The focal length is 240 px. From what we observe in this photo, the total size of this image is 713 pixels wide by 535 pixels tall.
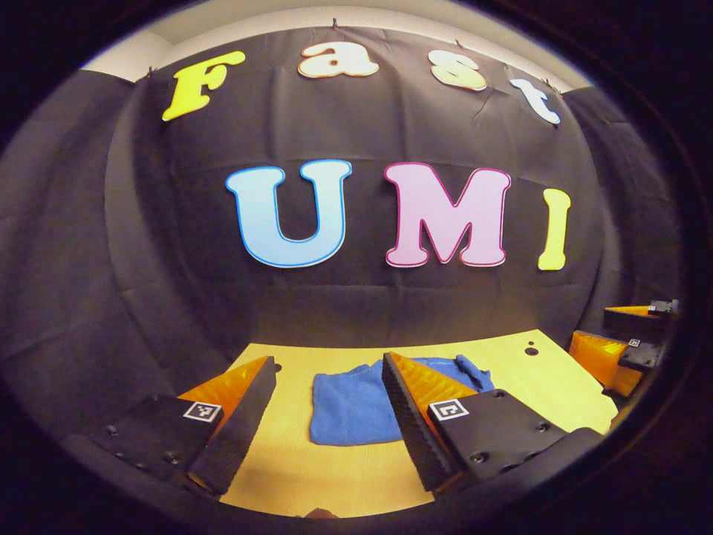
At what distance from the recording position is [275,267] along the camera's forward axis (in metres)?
0.613

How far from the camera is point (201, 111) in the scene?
1.412ft

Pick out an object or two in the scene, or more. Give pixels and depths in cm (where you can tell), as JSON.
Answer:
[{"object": "pale yellow wooden worktop", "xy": [333, 476]}, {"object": "blue soft-knit garment", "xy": [349, 409], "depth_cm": 40.9}]

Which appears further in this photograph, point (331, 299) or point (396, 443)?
point (331, 299)

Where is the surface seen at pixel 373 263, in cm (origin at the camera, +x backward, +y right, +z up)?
(-60.5, 4.3, 1.2)

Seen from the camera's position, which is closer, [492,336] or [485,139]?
[485,139]

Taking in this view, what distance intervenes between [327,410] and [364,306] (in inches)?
13.14

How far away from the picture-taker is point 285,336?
703mm

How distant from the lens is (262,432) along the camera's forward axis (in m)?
0.323

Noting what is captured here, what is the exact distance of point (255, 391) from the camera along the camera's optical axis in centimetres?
10.0

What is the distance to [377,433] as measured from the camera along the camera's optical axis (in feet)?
1.125

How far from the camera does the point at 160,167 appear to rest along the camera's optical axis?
0.483 m

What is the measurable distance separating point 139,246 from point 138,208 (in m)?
0.145

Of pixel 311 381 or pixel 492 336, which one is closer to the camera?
pixel 311 381

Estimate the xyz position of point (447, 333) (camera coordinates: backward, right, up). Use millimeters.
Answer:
(-684, 291, -229)

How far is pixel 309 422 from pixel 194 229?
2.118 feet

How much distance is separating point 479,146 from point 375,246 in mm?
416

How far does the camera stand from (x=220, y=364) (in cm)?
72.9
